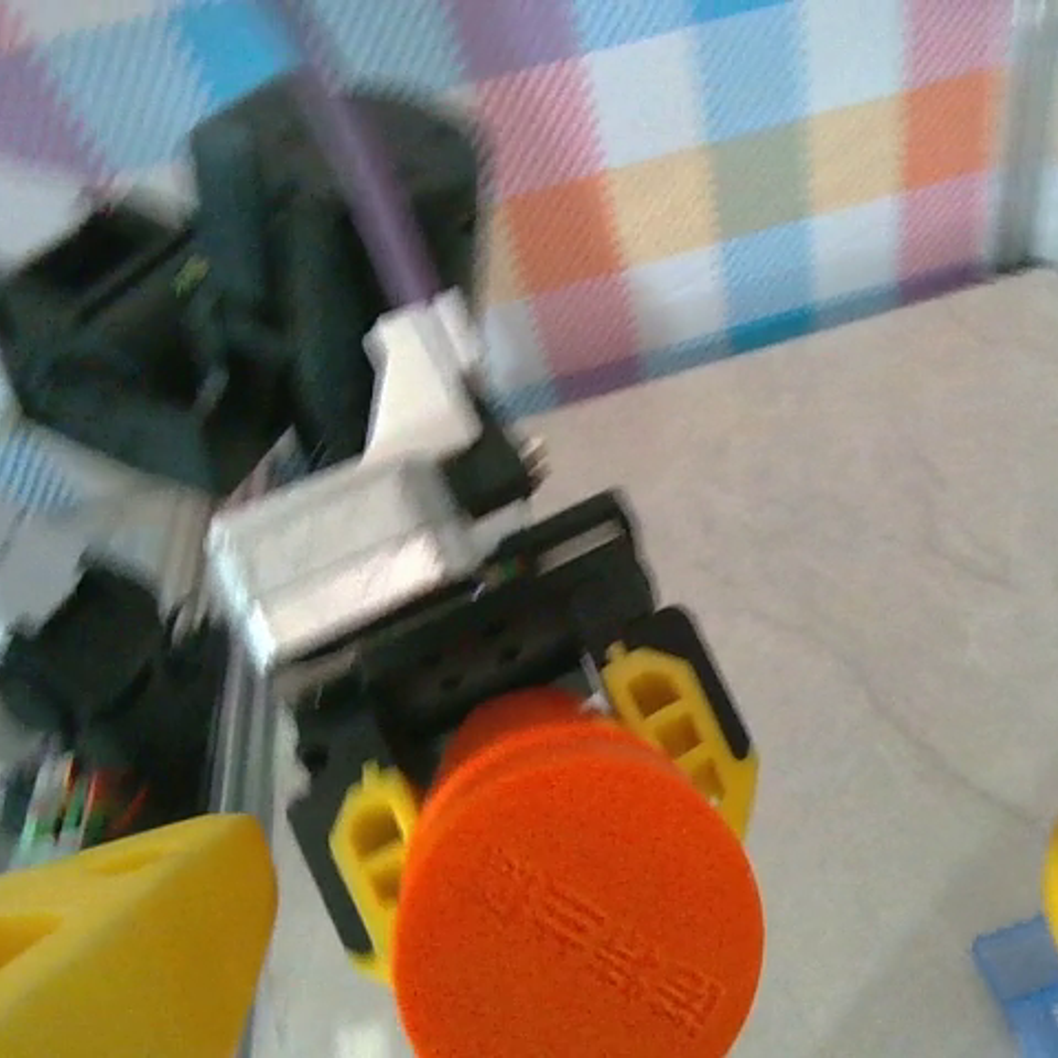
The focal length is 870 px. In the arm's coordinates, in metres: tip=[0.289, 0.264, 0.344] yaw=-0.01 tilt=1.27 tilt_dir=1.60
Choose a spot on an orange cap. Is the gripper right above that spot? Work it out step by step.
Orange cap: pixel (578, 893)
Where the gripper would land: (691, 975)
Offset right in the picture ~ -0.015 m
Offset up in the picture ~ 0.008 m
Picture right, in the arm's axes = (cos(yaw), sin(yaw)) = (cos(-0.01), sin(-0.01)) = (1.000, -0.010)
Picture up, in the arm's axes = (-sin(yaw), cos(yaw)) = (0.010, 1.000)
Move = offset right * picture right + offset up * picture up = -0.015 * (1.000, -0.010) + 0.008 * (0.010, 1.000) = (-0.015, 0.008) m
Goal = tip + move = (0.289, 0.264) + (-0.015, 0.008) = (0.274, 0.272) m
Length of the move = sqrt((-0.015)**2 + 0.008**2) = 0.017 m
Lined up (within 0.02 m)? 0.017 < 0.02, so yes
